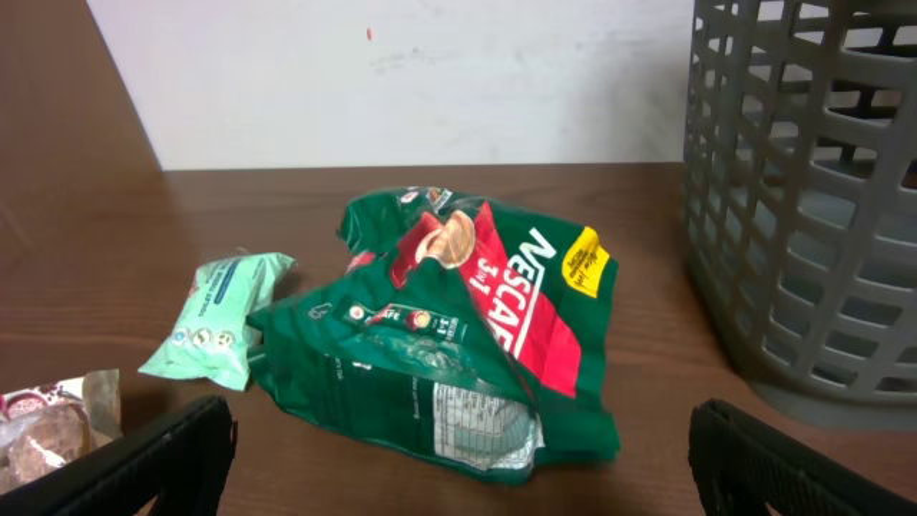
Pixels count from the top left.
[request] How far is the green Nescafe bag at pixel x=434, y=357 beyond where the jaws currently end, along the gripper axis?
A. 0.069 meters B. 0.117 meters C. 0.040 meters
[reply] B. 0.117 meters
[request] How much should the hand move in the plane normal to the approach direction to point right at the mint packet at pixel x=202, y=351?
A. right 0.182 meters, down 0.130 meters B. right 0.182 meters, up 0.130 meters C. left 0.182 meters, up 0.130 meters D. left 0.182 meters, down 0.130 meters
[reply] D. left 0.182 meters, down 0.130 meters
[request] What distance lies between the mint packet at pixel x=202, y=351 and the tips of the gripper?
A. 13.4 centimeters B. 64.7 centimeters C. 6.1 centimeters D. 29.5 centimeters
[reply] D. 29.5 centimeters
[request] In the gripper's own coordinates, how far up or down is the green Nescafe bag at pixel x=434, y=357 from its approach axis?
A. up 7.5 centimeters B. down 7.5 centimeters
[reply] B. down 7.5 centimeters
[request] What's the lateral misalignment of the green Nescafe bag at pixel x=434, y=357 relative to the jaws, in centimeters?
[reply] left 1.3 centimeters
